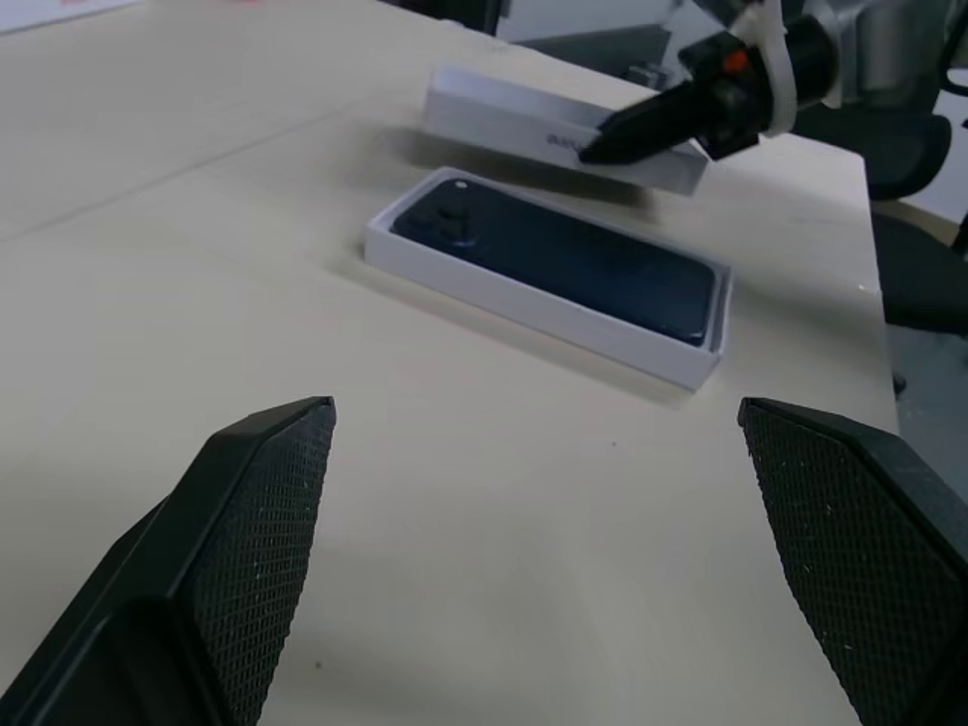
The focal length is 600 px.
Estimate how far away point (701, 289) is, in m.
0.299
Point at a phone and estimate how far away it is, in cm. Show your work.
Position in the image: (626, 279)
Endpoints: (414, 204), (711, 308)
Size in the image = √((711 - 414)² + (308 - 204)²) = 315 px
True size ≈ 15.6 cm
Depth = focal length × true size / size in the image = 600 × 15.6 / 315 = 29.7 cm
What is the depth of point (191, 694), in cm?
6.0
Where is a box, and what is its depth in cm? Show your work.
Position in the image: (670, 359)
Endpoints: (392, 204), (727, 334)
Size in the image = √((727 - 392)² + (334 - 204)²) = 359 px
True size ≈ 17.2 cm
Depth = focal length × true size / size in the image = 600 × 17.2 / 359 = 28.7 cm
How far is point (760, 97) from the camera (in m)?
0.327
